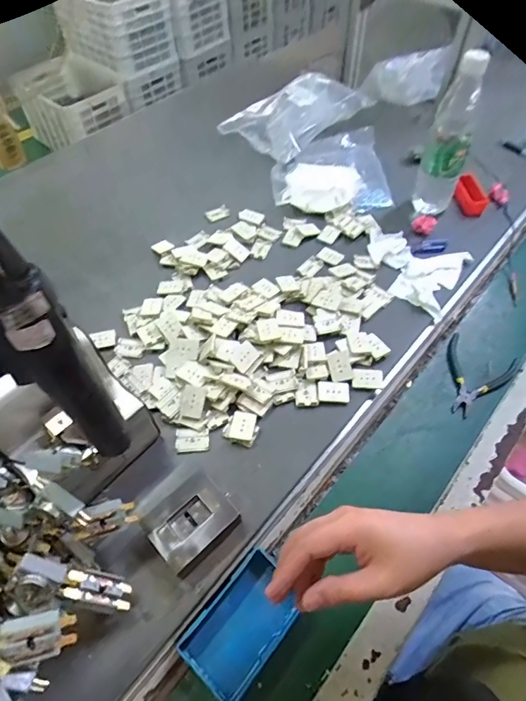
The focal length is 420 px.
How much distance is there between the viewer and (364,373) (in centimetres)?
52.7

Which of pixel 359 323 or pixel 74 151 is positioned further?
pixel 74 151

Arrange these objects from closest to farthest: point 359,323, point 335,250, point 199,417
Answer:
point 199,417
point 359,323
point 335,250

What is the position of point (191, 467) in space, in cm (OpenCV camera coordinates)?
(-8.0, 13.1, 47.1)

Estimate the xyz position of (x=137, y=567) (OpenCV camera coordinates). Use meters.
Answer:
(-0.123, 0.213, 0.415)

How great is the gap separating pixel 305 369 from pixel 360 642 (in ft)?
0.928

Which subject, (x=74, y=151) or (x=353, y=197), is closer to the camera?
(x=353, y=197)

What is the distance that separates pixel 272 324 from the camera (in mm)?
546

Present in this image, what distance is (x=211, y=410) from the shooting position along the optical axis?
0.502 metres

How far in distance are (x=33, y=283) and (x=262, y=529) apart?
334 millimetres

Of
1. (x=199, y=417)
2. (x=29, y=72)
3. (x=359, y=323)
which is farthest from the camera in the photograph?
(x=29, y=72)

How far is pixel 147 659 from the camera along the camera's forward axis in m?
0.381

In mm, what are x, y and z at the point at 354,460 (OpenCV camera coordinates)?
(112, 135, 518)

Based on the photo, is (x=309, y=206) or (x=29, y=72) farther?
(x=29, y=72)

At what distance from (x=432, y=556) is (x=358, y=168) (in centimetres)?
65.8

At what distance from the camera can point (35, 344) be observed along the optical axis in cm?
23.8

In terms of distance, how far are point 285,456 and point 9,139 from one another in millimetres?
1017

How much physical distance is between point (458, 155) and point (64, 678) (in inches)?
29.11

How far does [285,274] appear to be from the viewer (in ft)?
2.071

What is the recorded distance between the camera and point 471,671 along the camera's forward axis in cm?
35.7

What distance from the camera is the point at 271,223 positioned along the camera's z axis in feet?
2.256

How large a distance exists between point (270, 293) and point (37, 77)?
2126 millimetres

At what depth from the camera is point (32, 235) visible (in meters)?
0.751
